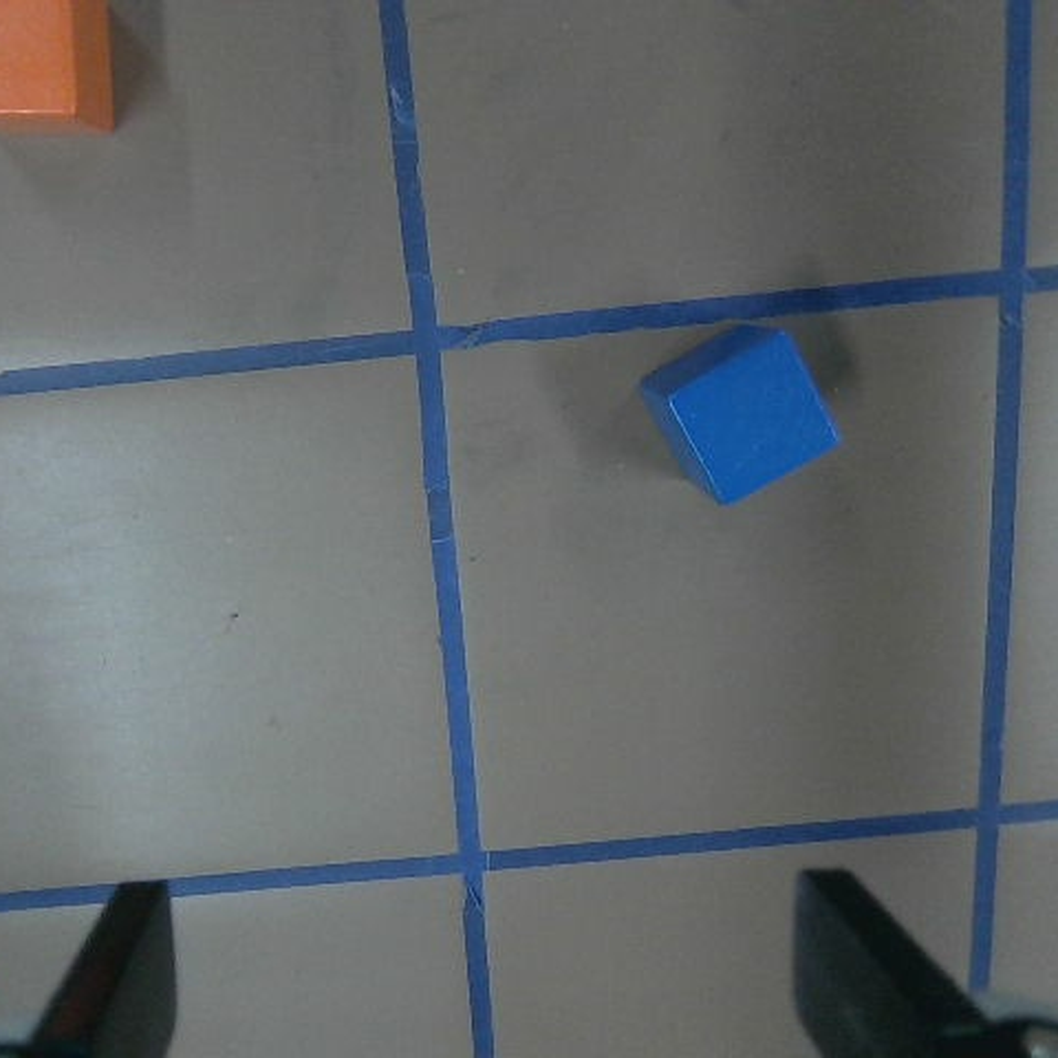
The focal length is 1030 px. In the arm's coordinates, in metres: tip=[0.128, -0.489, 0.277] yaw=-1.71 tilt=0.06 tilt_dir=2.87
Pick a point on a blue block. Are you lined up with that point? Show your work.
Blue block: pixel (741, 417)
Going straight down, the gripper lands at: (435, 551)
Error right in the image ≈ 0.111 m
Error up in the image ≈ 0.058 m
Image right, in the arm's axes = (cos(yaw), sin(yaw)) = (cos(-1.71), sin(-1.71)) = (-0.139, -0.990)
Image up, in the arm's axes = (-sin(yaw), cos(yaw)) = (0.990, -0.139)
Move = error right × image right + error up × image up = 0.111 × (-0.139, -0.990) + 0.058 × (0.990, -0.139) = (0.042, -0.118) m
Target = tip + move = (0.128, -0.489) + (0.042, -0.118) = (0.170, -0.607) m
Distance to move = √(0.042² + (-0.118)²) = 0.125 m
Lined up (within 0.02 m)? 0.125 ≥ 0.02, so no
